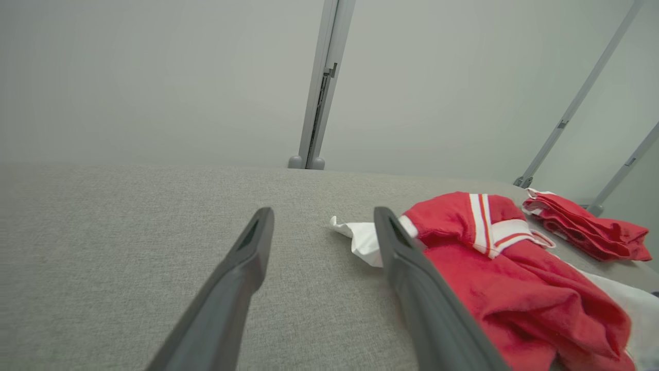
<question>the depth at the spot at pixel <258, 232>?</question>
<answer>3.5 in</answer>
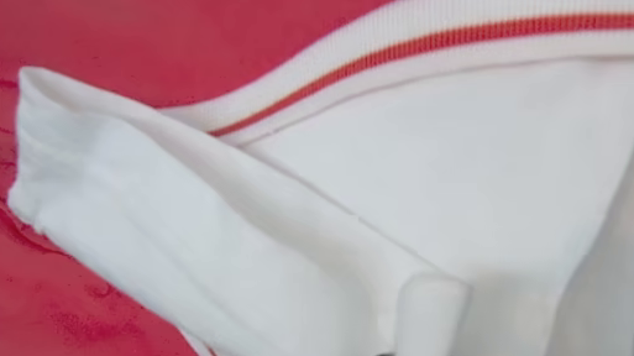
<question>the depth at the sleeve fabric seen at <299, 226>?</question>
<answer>6.5 in</answer>
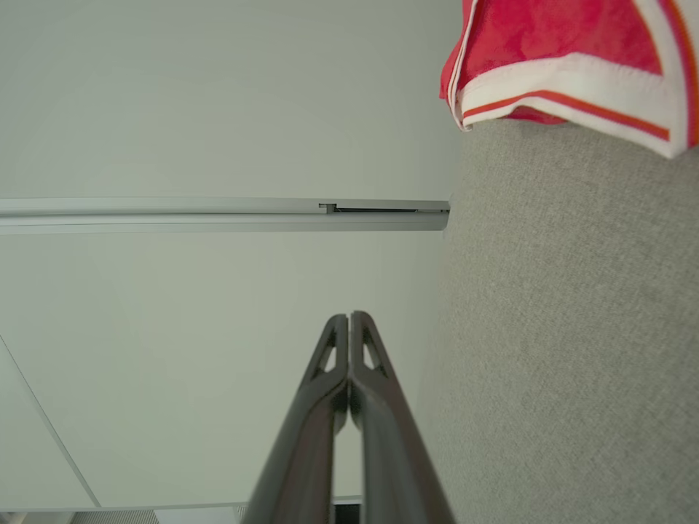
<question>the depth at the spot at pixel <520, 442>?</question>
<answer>8.2 in</answer>
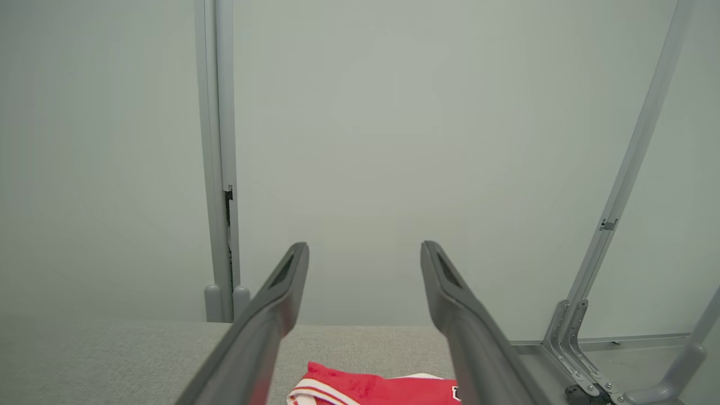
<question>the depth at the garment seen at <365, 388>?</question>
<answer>10.1 in</answer>
